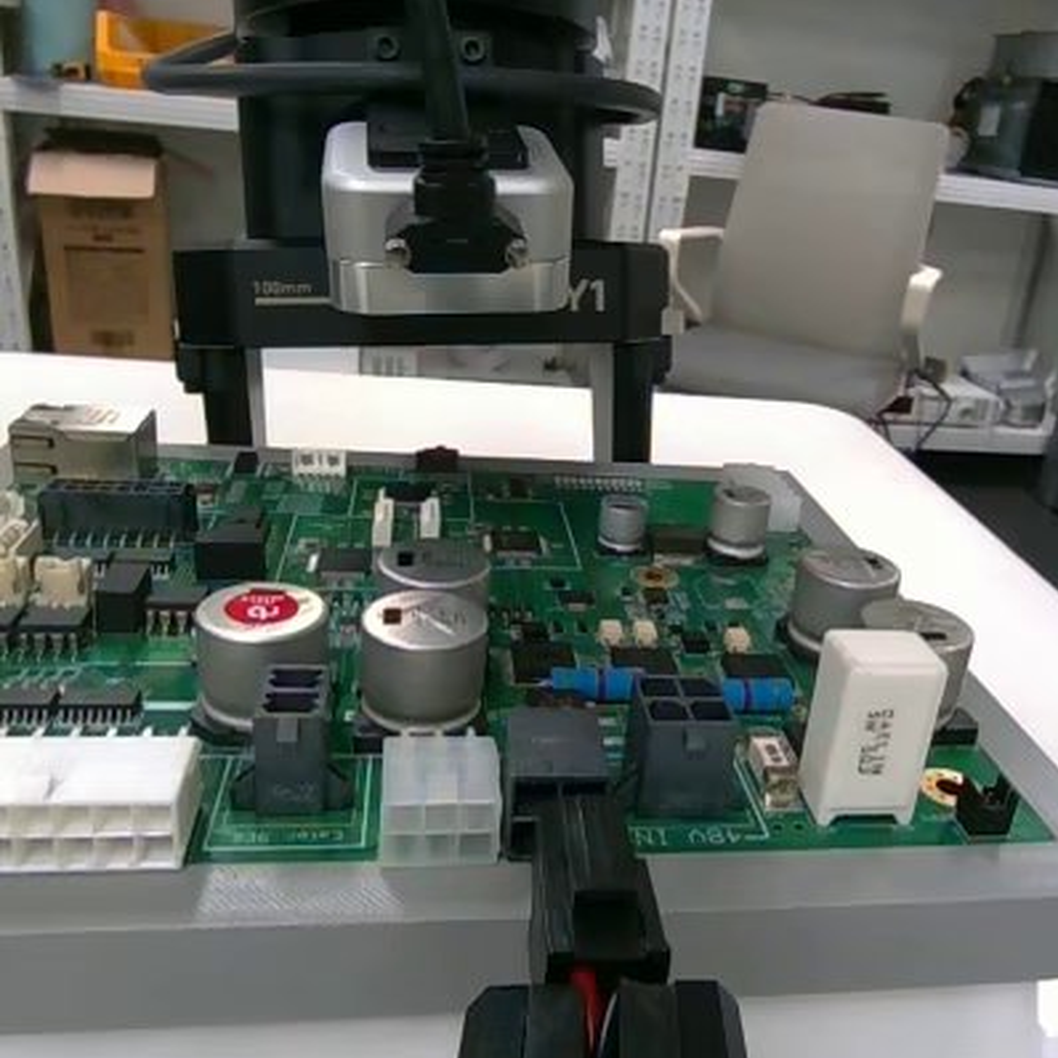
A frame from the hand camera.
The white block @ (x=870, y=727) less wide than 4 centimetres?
yes
